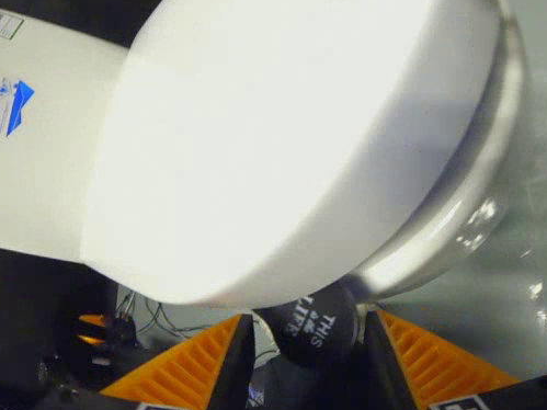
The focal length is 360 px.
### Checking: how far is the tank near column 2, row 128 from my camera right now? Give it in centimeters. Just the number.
35

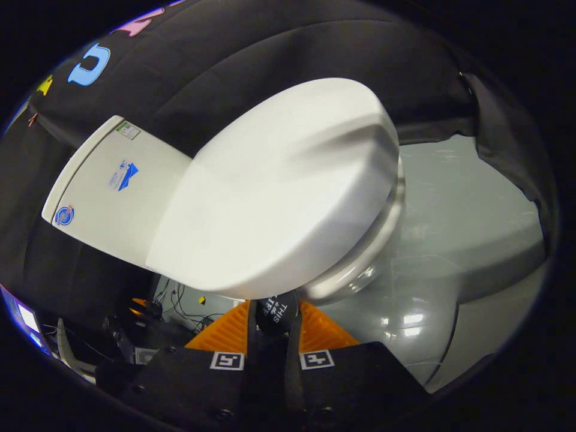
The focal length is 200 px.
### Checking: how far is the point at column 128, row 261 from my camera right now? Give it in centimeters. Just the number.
31

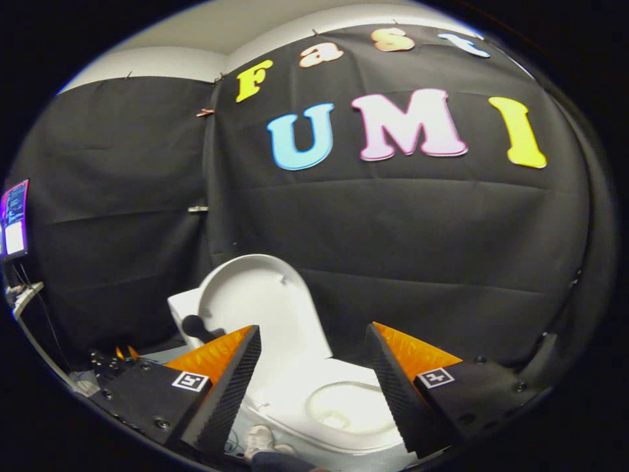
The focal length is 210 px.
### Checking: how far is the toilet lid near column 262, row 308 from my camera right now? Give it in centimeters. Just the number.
48

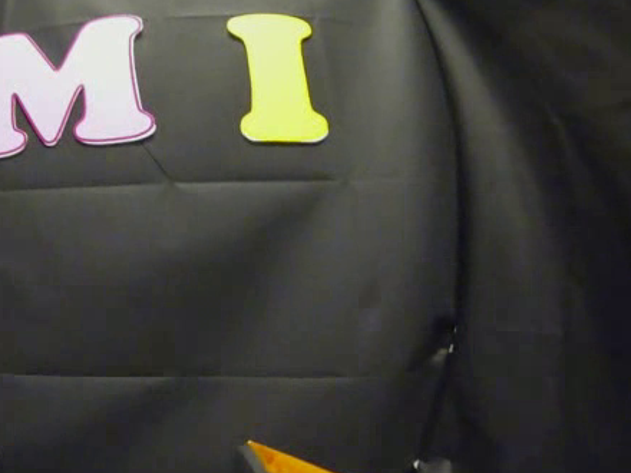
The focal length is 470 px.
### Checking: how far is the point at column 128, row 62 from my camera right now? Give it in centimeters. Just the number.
82

